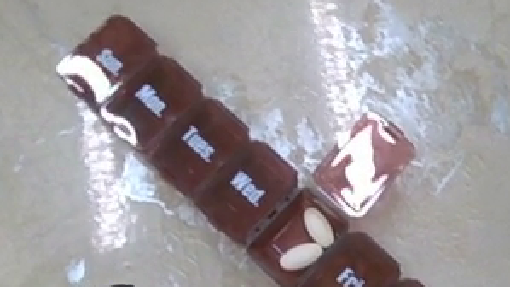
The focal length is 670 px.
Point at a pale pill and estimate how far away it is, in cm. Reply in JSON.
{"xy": [302, 255], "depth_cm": 28.7}
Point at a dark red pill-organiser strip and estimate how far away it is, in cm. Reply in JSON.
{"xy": [237, 181], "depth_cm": 27.8}
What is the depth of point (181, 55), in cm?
31.6
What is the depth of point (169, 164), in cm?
28.0
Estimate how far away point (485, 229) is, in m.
0.301
